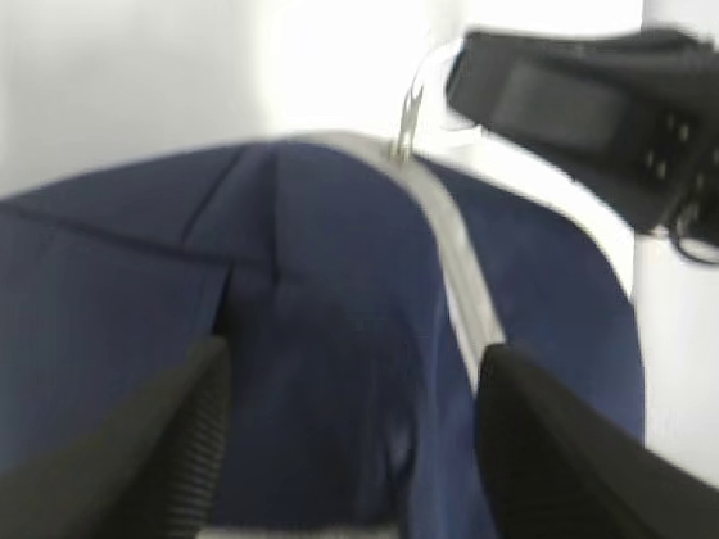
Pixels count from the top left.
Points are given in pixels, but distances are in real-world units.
How much distance lies between the spot at pixel (514, 511) and the spot at pixel (120, 439), point to point?
Answer:
It comes to 6.1 centimetres.
Which is farther from the spot the photo was taken from, the spot at pixel (46, 158) or the spot at pixel (180, 529)?
Answer:
The spot at pixel (46, 158).
Checking: how far is the spot at pixel (120, 439) from my camera right now?
Answer:
Approximately 8.0 centimetres.
Distance, the spot at pixel (46, 158) to the spot at pixel (154, 411)?
Answer:
21.8 centimetres or so.
Identify the one closer to the camera: the spot at pixel (514, 511) or the spot at pixel (184, 146).
Answer:
The nearer one is the spot at pixel (514, 511).
Find out if the spot at pixel (154, 411) is farther than 20 centimetres from the camera
Answer yes or no.
Answer:
No
How far into the scene is the spot at pixel (75, 162), counting from the camera?
Answer:
Roughly 27.7 centimetres from the viewpoint.
